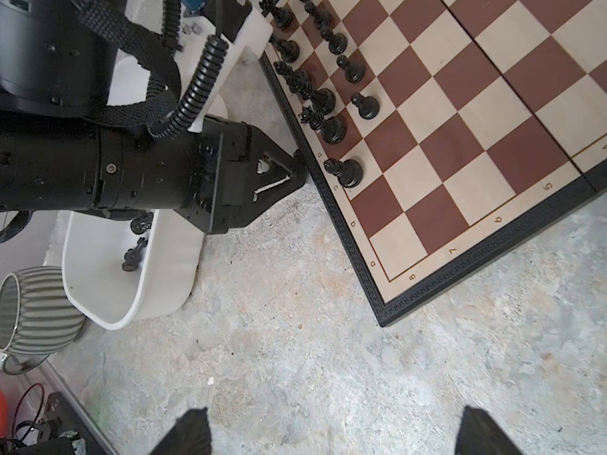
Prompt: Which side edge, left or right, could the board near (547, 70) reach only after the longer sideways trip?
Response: left

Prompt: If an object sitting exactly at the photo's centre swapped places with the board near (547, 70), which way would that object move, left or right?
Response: right

